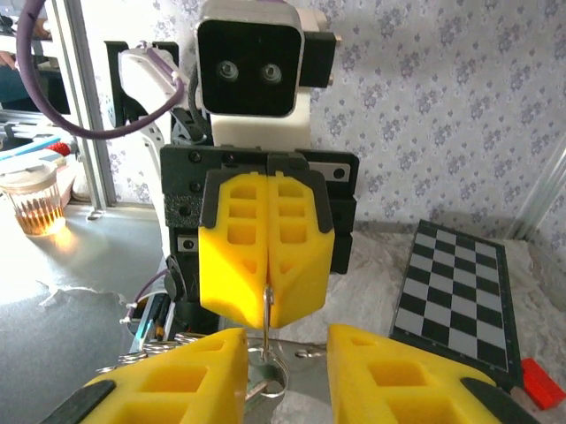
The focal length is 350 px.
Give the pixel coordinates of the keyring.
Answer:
[268,305]

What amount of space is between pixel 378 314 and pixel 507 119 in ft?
1.656

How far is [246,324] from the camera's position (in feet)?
0.384

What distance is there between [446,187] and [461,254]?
18.9cm

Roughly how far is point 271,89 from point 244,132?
37 mm

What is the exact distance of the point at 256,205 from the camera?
136 mm

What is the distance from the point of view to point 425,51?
644 mm

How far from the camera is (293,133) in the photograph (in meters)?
0.184

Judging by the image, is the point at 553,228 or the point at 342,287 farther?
the point at 553,228

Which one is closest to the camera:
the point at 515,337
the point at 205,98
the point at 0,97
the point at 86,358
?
the point at 205,98

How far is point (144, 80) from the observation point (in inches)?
15.45

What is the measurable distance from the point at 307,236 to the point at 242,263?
2.7cm

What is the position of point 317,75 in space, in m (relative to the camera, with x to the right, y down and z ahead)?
(0.015, -0.061, 0.154)

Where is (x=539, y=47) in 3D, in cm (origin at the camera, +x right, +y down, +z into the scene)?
(48.5, -31.4, 64.9)

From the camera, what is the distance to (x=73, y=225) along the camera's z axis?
0.700 meters

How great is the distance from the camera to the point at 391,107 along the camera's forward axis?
27.49 inches

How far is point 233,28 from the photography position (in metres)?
0.130

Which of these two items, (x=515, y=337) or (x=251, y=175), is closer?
(x=251, y=175)
